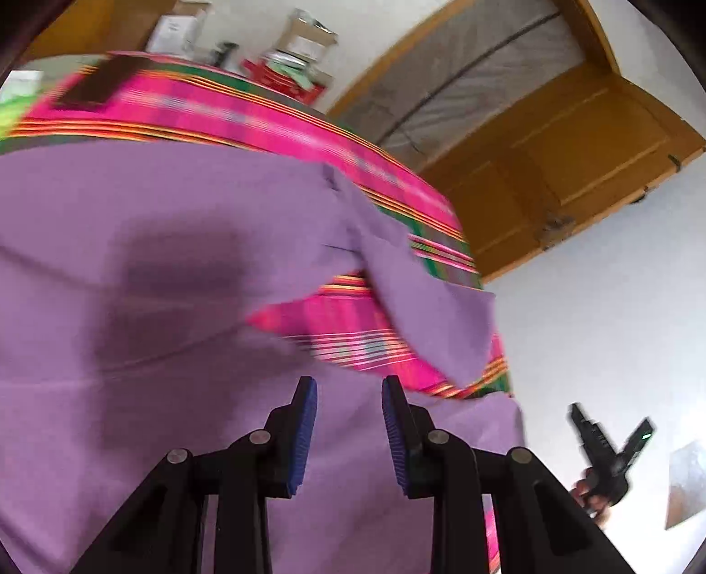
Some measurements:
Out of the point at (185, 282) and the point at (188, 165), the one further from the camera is the point at (188, 165).
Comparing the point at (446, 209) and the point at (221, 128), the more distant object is the point at (446, 209).
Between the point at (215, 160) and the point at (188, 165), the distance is 3 cm.
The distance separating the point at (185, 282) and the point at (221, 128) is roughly 20 cm.
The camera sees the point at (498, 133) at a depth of 132 cm.
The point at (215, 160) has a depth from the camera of 21 cm.
